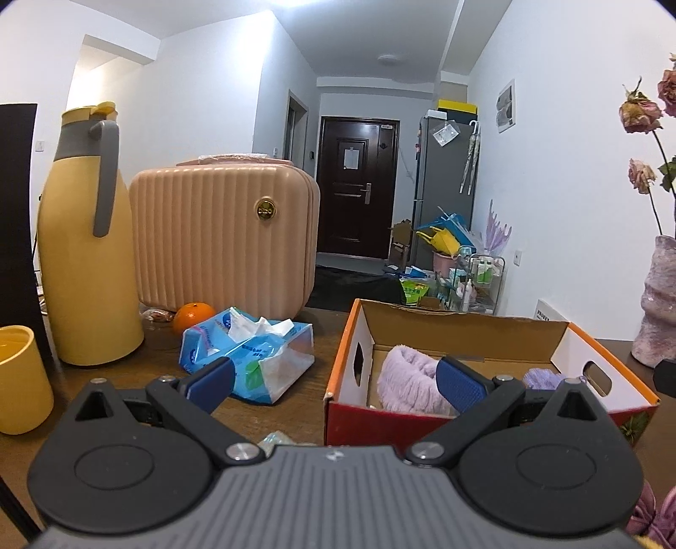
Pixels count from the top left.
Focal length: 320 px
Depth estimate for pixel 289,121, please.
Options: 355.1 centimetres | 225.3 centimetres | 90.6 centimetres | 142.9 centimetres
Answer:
355.1 centimetres
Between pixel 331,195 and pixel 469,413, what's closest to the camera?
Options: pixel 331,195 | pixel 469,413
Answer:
pixel 469,413
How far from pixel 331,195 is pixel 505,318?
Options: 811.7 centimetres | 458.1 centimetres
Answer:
458.1 centimetres
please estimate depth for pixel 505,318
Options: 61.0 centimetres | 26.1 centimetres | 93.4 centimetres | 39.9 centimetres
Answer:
39.9 centimetres
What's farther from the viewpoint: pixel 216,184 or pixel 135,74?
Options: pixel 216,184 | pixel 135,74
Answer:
pixel 135,74
